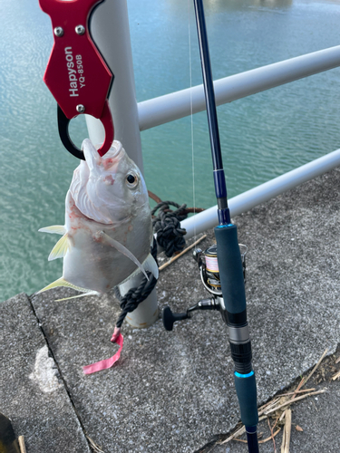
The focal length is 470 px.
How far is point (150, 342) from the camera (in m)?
0.765
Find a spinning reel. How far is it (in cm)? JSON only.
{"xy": [208, 284], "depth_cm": 64.6}
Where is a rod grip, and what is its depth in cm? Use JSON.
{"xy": [230, 268], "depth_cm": 52.3}
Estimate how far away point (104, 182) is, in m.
0.412
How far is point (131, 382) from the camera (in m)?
0.706
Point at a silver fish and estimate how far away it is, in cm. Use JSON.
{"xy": [104, 224], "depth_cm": 42.7}
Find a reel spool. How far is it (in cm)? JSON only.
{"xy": [213, 267], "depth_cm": 61.8}
